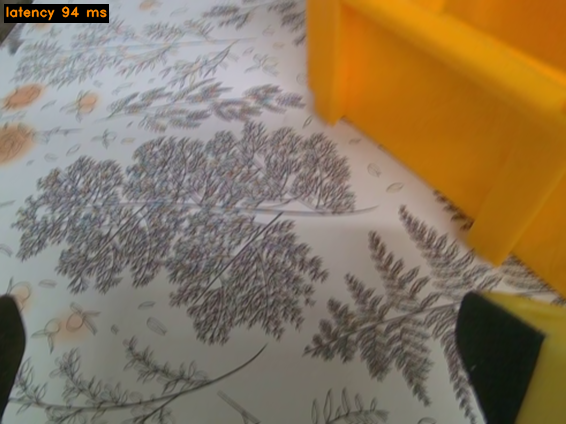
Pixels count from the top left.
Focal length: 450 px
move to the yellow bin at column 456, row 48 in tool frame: right: 63 millimetres, up: 43 millimetres and forward: 58 millimetres
